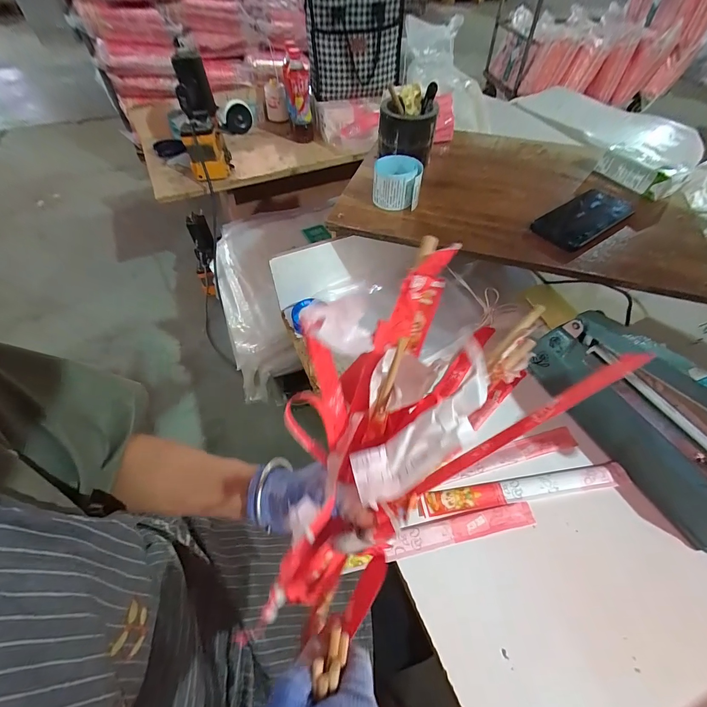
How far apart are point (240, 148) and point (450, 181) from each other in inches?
33.10

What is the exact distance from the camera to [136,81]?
1.618 metres

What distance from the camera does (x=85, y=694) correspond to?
18.6 centimetres

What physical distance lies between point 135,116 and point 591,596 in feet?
5.476

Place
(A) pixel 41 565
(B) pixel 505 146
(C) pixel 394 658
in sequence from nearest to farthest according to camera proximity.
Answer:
(A) pixel 41 565, (C) pixel 394 658, (B) pixel 505 146

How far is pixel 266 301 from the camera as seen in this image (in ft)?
2.534

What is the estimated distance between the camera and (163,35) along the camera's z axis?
154.9cm

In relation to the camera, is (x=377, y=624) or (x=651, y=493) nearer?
(x=377, y=624)

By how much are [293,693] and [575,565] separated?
36.1cm

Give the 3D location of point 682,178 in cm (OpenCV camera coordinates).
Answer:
(54.0, -28.8, 53.6)

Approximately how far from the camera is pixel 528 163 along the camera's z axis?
25.28 inches

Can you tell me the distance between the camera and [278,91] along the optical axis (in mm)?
1083

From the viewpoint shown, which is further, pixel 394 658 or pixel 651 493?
pixel 651 493

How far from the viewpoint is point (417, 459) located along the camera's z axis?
18.7 centimetres

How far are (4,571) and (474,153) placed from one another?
821 millimetres

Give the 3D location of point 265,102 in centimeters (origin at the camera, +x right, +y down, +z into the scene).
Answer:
(-30.0, -85.7, 111.4)

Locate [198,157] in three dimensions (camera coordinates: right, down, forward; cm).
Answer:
(-42.8, -54.2, 90.1)

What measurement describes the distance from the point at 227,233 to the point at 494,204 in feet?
2.595

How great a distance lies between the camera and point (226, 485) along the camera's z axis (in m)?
0.285

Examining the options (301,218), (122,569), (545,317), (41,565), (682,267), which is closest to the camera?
(41,565)

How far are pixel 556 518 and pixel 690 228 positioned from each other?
51.1cm

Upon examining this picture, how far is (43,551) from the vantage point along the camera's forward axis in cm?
18.5

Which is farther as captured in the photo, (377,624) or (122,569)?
(377,624)
